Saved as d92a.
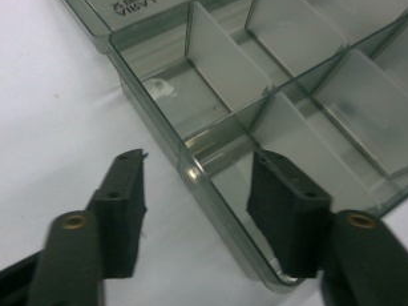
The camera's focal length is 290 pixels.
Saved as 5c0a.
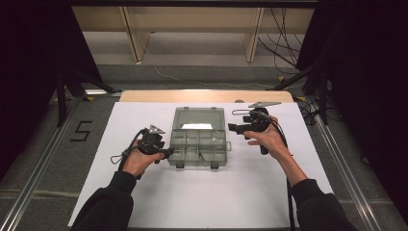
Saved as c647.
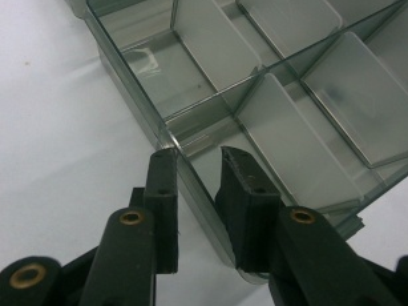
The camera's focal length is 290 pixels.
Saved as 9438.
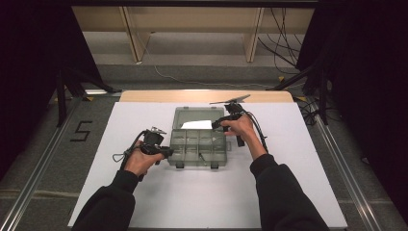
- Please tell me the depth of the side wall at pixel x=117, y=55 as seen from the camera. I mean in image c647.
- 9.5 cm.
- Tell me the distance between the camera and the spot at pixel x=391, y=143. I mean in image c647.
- Its depth is about 14.8 cm.
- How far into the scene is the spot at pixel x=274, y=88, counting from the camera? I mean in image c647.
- I'd say 11.9 cm.
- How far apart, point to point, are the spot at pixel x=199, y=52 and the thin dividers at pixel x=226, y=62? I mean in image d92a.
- My estimate is 2.3 cm.
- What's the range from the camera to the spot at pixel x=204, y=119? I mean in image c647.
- That's 12.1 cm.
